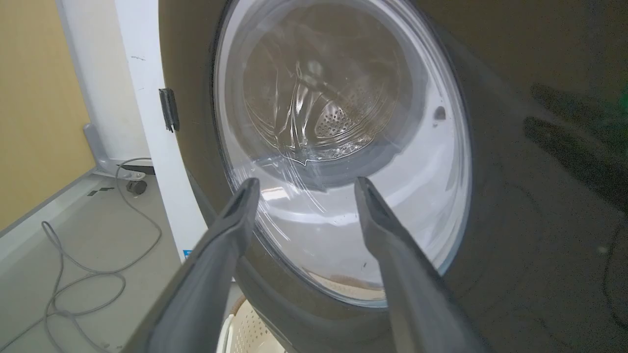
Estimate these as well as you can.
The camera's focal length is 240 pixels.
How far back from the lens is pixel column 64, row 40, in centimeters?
72.3 cm
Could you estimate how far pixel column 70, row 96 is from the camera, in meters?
0.773 m
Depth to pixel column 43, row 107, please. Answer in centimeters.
69.3 cm
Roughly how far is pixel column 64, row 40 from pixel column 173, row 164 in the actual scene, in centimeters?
75.1 cm
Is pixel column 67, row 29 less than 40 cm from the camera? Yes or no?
No
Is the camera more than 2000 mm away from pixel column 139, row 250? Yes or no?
No
